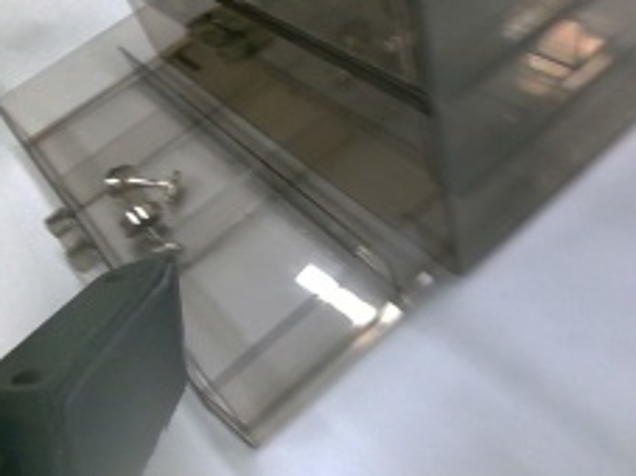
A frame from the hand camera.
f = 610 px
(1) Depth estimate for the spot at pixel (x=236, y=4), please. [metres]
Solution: roughly 0.210 metres
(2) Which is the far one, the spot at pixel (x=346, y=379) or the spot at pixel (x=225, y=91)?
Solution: the spot at pixel (x=225, y=91)
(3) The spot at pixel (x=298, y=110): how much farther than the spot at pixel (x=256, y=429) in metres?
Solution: roughly 0.091 metres
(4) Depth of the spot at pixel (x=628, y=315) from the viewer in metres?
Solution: roughly 0.169 metres
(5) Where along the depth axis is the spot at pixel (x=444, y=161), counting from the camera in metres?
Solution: roughly 0.158 metres
